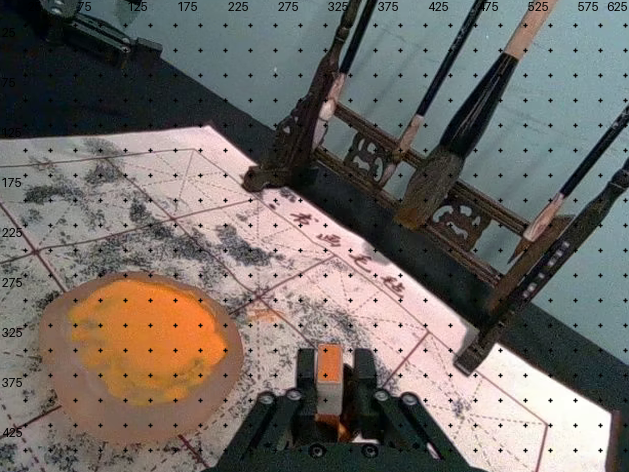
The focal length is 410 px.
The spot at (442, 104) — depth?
433mm
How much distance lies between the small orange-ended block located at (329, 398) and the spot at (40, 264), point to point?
195mm
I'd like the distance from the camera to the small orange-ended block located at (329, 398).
145mm
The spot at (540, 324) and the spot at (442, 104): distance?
249mm
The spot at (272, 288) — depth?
292mm
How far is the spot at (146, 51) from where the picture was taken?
288mm
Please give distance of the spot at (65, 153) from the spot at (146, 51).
119mm
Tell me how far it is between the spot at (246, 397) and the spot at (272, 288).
90mm
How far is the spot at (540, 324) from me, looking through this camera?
400mm
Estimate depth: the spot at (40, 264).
237mm
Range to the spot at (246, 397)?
217mm
